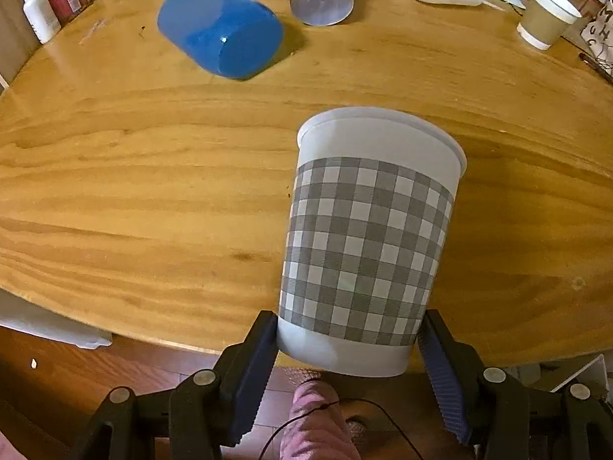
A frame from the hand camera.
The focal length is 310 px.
> I'd like to know which is nearer the camera: the printed cup at pixel (376,175) or the blue cup at pixel (222,29).
The printed cup
> I'm curious how wide the printed cup at pixel (376,175) is. Give it in centimeters.
5.4 centimetres
